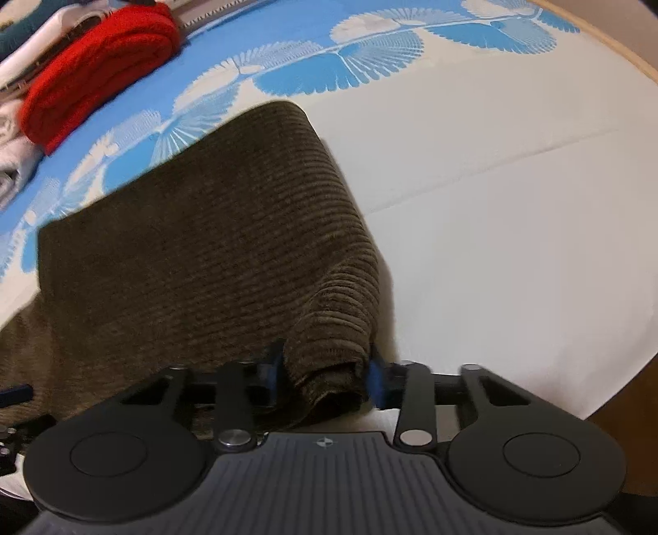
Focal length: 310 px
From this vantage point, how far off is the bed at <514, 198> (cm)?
approx. 25.0 cm
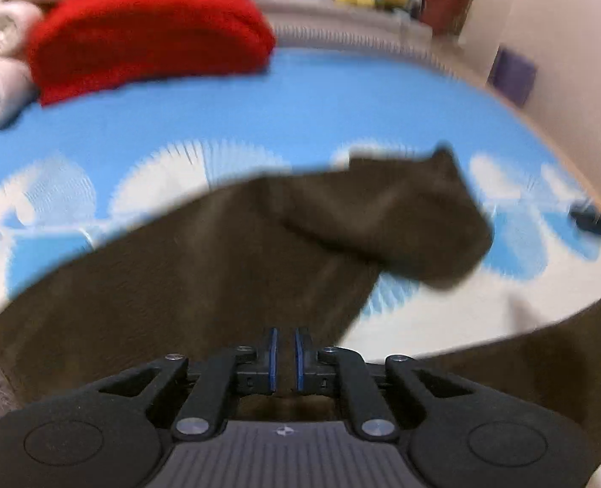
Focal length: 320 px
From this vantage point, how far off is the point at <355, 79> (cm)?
approx. 95.1 cm
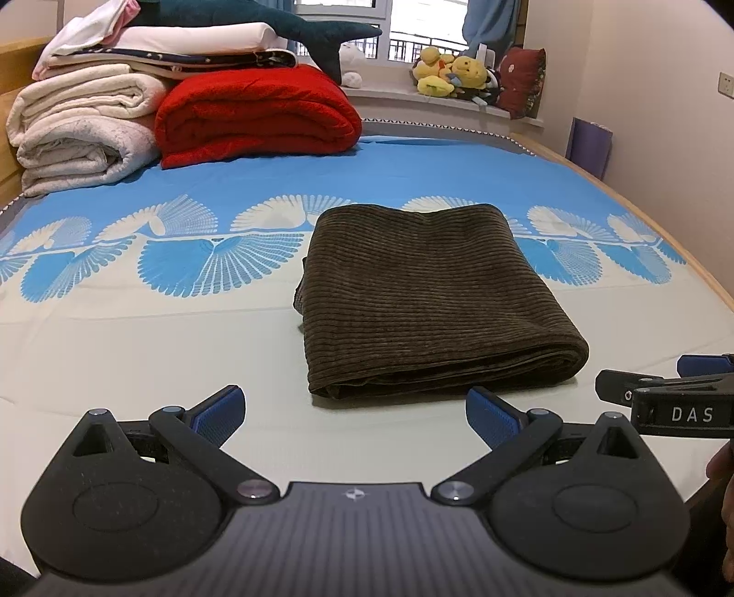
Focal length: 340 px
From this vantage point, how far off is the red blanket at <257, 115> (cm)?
approx. 87.3 cm
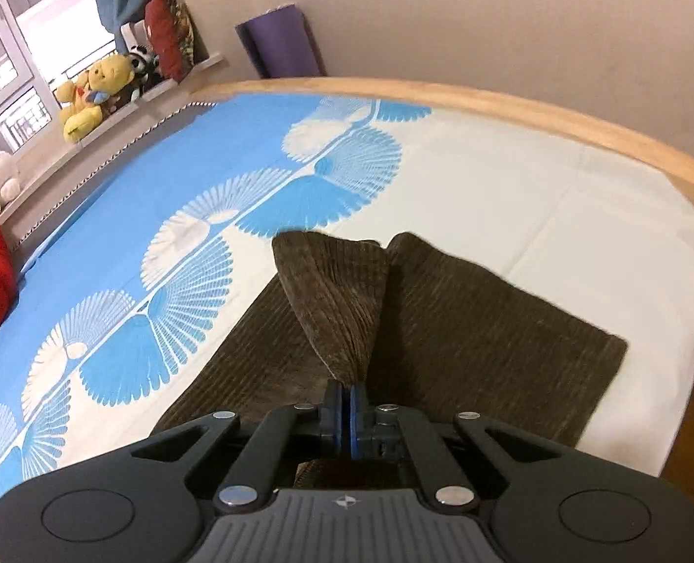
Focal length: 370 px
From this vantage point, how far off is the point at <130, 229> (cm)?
approx. 69.4 cm
